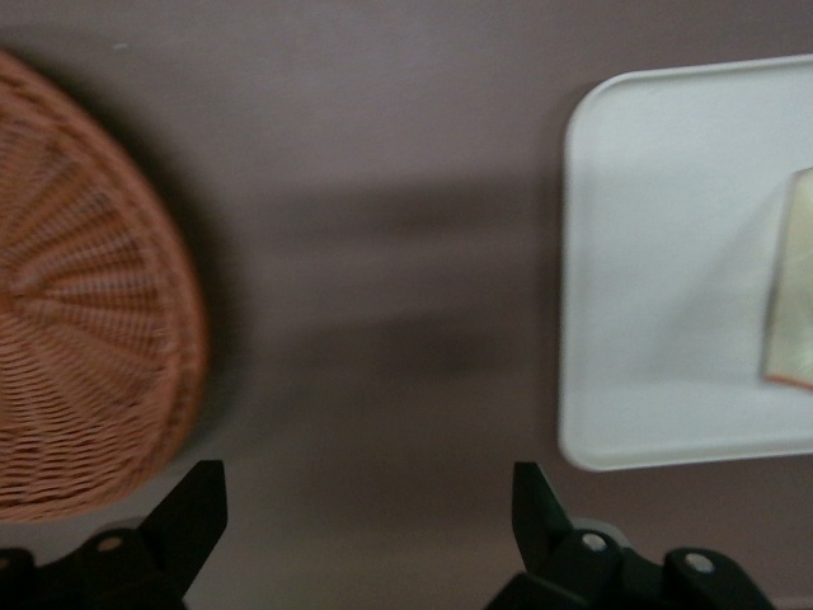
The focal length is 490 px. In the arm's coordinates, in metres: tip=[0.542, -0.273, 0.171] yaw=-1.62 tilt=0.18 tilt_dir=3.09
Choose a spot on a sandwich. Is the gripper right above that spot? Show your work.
Sandwich: at (790, 292)
Where the gripper would land: (389, 304)
Offset right in the picture ≈ 0.264 m
Offset up in the picture ≈ 0.005 m
Picture right, in the arm's axes = (cos(yaw), sin(yaw)) = (cos(-1.62), sin(-1.62)) = (-0.049, -0.999)
Picture up, in the arm's axes = (-sin(yaw), cos(yaw)) = (0.999, -0.049)
Move = offset right · picture right + offset up · picture up = 0.264 · (-0.049, -0.999) + 0.005 · (0.999, -0.049) = (-0.008, -0.264) m
Goal = tip + move = (0.542, -0.273) + (-0.008, -0.264) = (0.534, -0.537) m
Length of the move = √((-0.008)² + (-0.264)²) = 0.264 m
Lined up (within 0.02 m)? 0.264 ≥ 0.02, so no
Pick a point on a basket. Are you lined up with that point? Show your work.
Basket: at (75, 306)
Where the gripper would land: (389, 304)
Offset right in the picture ≈ -0.197 m
Offset up in the picture ≈ 0.005 m
Picture right, in the arm's axes = (cos(yaw), sin(yaw)) = (cos(-1.62), sin(-1.62)) = (-0.049, -0.999)
Picture up, in the arm's axes = (-sin(yaw), cos(yaw)) = (0.999, -0.049)
Move = offset right · picture right + offset up · picture up = -0.197 · (-0.049, -0.999) + 0.005 · (0.999, -0.049) = (0.015, 0.197) m
Goal = tip + move = (0.542, -0.273) + (0.015, 0.197) = (0.557, -0.076) m
Length of the move = √(0.015² + 0.197²) = 0.198 m
Lined up (within 0.02 m)? 0.198 ≥ 0.02, so no
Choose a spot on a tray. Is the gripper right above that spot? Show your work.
Tray: at (659, 254)
Where the gripper would land: (389, 304)
Offset right in the picture ≈ 0.173 m
Offset up in the picture ≈ 0.032 m
Picture right, in the arm's axes = (cos(yaw), sin(yaw)) = (cos(-1.62), sin(-1.62)) = (-0.049, -0.999)
Picture up, in the arm's axes = (-sin(yaw), cos(yaw)) = (0.999, -0.049)
Move = offset right · picture right + offset up · picture up = 0.173 · (-0.049, -0.999) + 0.032 · (0.999, -0.049) = (0.023, -0.174) m
Goal = tip + move = (0.542, -0.273) + (0.023, -0.174) = (0.565, -0.447) m
Length of the move = √(0.023² + (-0.174)²) = 0.176 m
Lined up (within 0.02 m)? 0.176 ≥ 0.02, so no
